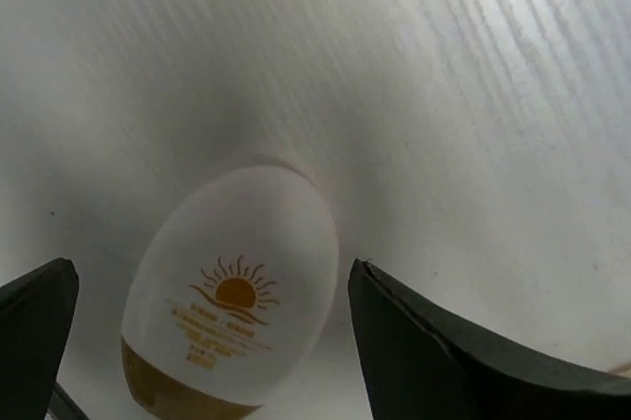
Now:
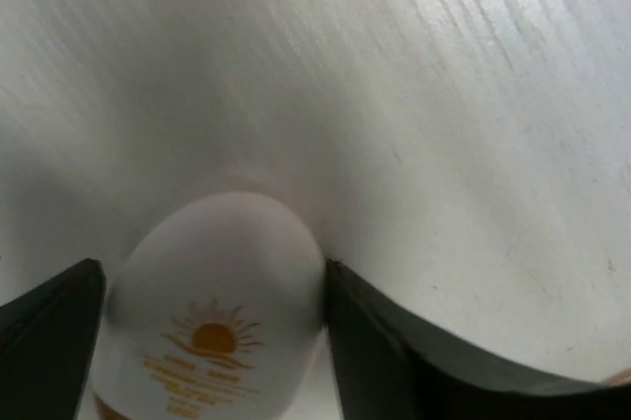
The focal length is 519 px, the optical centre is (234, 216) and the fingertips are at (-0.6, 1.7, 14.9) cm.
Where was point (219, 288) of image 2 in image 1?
[244, 247]
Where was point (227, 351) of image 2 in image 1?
[246, 306]
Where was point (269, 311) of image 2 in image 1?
[286, 271]
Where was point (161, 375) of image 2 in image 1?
[185, 324]
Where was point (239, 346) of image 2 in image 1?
[257, 302]
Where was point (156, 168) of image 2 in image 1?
[199, 143]
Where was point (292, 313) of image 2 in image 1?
[306, 277]
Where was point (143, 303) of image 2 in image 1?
[176, 255]
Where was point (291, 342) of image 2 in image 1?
[303, 303]
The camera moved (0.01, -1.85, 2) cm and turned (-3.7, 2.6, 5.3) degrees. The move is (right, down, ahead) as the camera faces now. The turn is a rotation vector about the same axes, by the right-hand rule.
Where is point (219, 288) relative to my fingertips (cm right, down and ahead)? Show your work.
Same point in image 1: (244, 247)
Lens distortion: small
Corrected for the turn = (244, 247) rotated by (3.7, -2.6, -5.3) degrees = (222, 214)
Shift in y = 214 − 288 = -74 px
Pixels from centre = 214 − 216 = -2 px
Depth = (focal length × move down − pixels from centre × move ahead) / shift = (519 × (-1.85) − (-2) × 2) / (-74) = (-960.15 − (-4)) / (-74) = -956.15 / (-74) = 12.9 cm
Right of the camera = (x − centre x) × depth / focal length = (219 − 234) × 12.9 / 519 = -0.4 cm
Down from the camera = (y − centre y) × depth / focal length = (288 − 216) × 12.9 / 519 = 1.8 cm
Offset = (right, down, depth) − fingertips = (-0.4, 1.8, 12.9) − (-0.6, 1.7, 14.9) = (0.2, 0.1, -2.0) cm
Between the fingers? maybe
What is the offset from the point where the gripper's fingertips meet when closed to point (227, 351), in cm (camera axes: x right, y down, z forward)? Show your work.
Same point in image 1: (246, 306)
Lens distortion: small
Corrected for the turn = (246, 306) rotated by (3.7, -2.6, -5.3) degrees = (229, 271)
Shift in y = 271 − 351 = -80 px
Pixels from centre = 271 − 216 = 55 px
Depth = (focal length × move down − pixels from centre × move ahead) / shift = (519 × (-1.85) − 55 × 2) / (-80) = (-960.15 − 110) / (-80) = -1070.15 / (-80) = 13.4 cm
Right of the camera = (x − centre x) × depth / focal length = (227 − 234) × 13.4 / 519 = -0.2 cm
Down from the camera = (y − centre y) × depth / focal length = (351 − 216) × 13.4 / 519 = 3.5 cm
Offset = (right, down, depth) − fingertips = (-0.2, 3.5, 13.4) − (-0.6, 1.7, 14.9) = (0.4, 1.8, -1.5) cm
Between the fingers? yes
